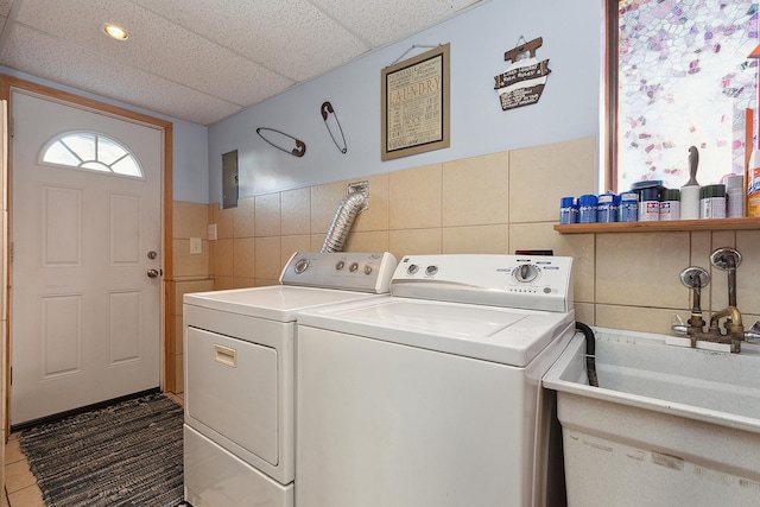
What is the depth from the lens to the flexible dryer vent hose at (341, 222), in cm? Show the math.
Edge pixels: (359, 191), (328, 253)
Actual span across the view ≈ 38.4 cm
Apparent span = sqrt((359 - 328)^2 + (253 - 191)^2) = 69 px
Focal length ≈ 350 px
Depth = focal length * actual span / apparent span = 350 * 38.4 / 69 = 194.8 cm
